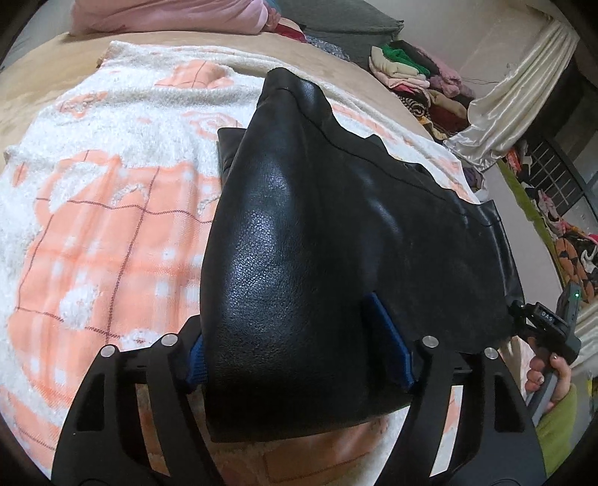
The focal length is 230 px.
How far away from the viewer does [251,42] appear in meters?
0.58

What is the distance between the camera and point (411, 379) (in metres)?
0.06

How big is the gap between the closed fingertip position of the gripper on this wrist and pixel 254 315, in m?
0.06

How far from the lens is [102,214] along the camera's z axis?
10.4 centimetres

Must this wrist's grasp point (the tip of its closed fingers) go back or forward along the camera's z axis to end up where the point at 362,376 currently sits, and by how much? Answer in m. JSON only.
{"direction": "back", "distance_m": 0.045}

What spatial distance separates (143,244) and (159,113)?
15.2cm

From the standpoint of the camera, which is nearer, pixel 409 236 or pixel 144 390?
pixel 144 390

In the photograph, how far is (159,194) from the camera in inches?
5.24

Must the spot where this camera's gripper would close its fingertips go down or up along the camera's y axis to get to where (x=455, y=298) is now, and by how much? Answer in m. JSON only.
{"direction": "down", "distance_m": 0.023}

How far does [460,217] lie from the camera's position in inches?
10.27

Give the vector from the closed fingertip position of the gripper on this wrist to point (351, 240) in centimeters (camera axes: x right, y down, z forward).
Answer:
(3.3, -3.3, 0.8)

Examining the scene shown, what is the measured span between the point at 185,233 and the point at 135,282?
0.04 meters

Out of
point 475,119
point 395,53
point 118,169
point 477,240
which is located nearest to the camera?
point 118,169

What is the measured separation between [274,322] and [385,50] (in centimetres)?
200.4

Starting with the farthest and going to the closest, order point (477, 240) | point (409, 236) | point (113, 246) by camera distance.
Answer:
point (477, 240), point (409, 236), point (113, 246)

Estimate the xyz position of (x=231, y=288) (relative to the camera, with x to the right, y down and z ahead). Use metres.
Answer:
(-0.024, 0.018, 0.079)

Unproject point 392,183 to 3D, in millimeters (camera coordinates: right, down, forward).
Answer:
(91, -52, 206)

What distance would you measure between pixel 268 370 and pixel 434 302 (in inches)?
5.92

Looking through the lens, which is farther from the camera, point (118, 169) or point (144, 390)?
point (118, 169)

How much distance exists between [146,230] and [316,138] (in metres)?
0.14

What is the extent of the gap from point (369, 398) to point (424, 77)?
6.068ft

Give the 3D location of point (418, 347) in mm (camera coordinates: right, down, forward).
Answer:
(45, 41, 71)

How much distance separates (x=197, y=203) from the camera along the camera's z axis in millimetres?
146

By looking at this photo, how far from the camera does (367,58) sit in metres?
1.41

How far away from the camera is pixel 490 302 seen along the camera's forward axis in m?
0.19

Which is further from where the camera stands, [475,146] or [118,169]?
[475,146]

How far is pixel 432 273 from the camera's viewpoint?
0.580 feet
